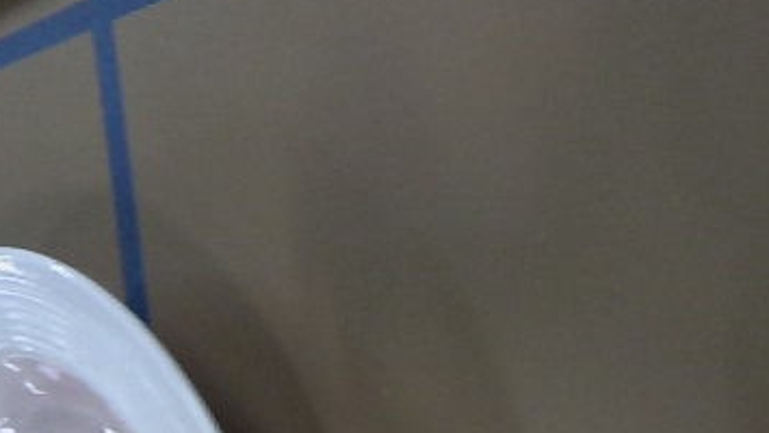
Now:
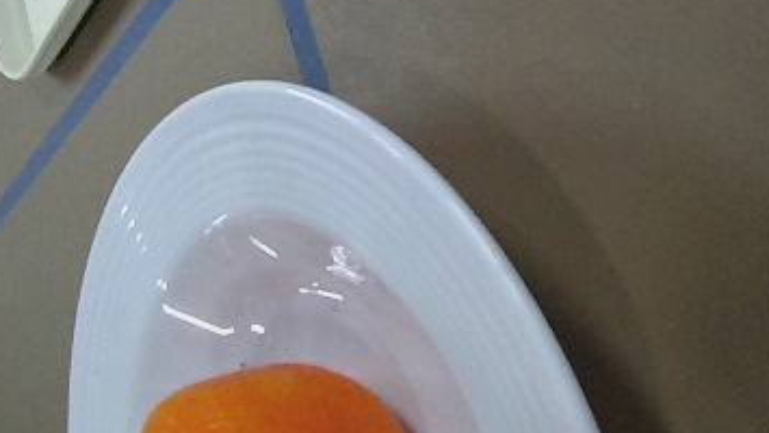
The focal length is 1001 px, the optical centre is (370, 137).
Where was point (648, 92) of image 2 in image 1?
[391, 380]
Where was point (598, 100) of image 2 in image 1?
[354, 366]
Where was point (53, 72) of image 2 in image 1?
out of view
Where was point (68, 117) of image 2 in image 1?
out of view
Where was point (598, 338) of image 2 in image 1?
out of view
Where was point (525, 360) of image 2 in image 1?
out of view
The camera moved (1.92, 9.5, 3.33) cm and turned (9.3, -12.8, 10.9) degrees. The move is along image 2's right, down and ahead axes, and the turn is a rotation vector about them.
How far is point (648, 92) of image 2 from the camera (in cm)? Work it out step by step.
Match in image 1: (391, 380)
Lens distortion: small
Corrected for the turn = (391, 380) rotated by (-9.3, 12.8, -10.9) degrees = (694, 541)
Disparity in y = 541 - 92 = 449 px
Pixels from centre = 541 - 137 = 404 px
Depth = (focal length × move down - pixels from centre × move ahead) / disparity = (1001 × 9.5 - 404 × 3.33) / 449 = (9509.5 - 1345.32) / 449 = 8164.18 / 449 = 18.2 cm
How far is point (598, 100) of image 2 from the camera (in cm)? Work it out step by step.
Match in image 1: (354, 366)
Lens distortion: small
Corrected for the turn = (354, 366) rotated by (-9.3, 12.8, -10.9) degrees = (649, 530)
Disparity in y = 530 - 100 = 430 px
Pixels from centre = 530 - 137 = 393 px
Depth = (focal length × move down - pixels from centre × move ahead) / disparity = (1001 × 9.5 - 393 × 3.33) / 430 = (9509.5 - 1308.69) / 430 = 8200.81 / 430 = 19.1 cm
